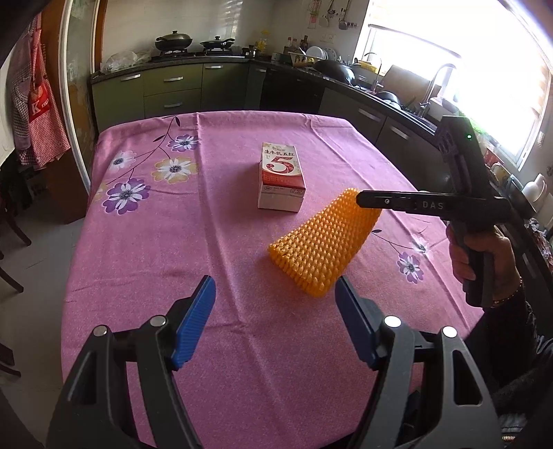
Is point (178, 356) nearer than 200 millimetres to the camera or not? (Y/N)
Y
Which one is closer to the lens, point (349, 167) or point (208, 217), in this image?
point (208, 217)
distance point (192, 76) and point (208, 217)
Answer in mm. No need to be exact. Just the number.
1635
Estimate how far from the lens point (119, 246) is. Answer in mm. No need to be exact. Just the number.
187
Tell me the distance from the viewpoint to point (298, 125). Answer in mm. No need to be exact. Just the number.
468
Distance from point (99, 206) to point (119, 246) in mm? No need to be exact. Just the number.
89
